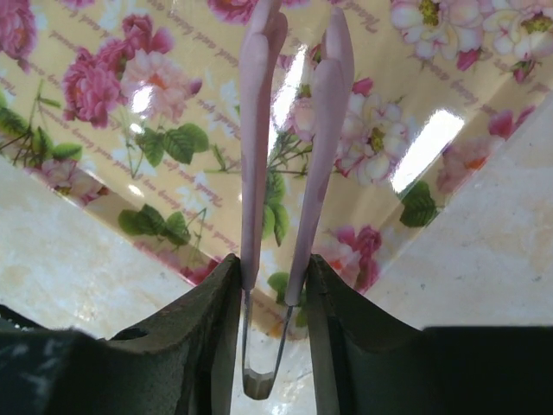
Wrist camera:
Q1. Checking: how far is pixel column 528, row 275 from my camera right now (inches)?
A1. About 6.6 inches from the camera.

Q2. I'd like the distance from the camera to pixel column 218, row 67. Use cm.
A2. It's about 16.1 centimeters away.

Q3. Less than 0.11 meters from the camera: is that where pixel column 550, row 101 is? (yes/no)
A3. no

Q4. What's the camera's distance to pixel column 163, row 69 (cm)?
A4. Estimated at 16.6 centimeters.

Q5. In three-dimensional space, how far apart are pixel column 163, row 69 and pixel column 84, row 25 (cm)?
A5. roughly 4.1 centimeters

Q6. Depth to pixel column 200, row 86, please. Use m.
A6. Close to 0.165 meters.

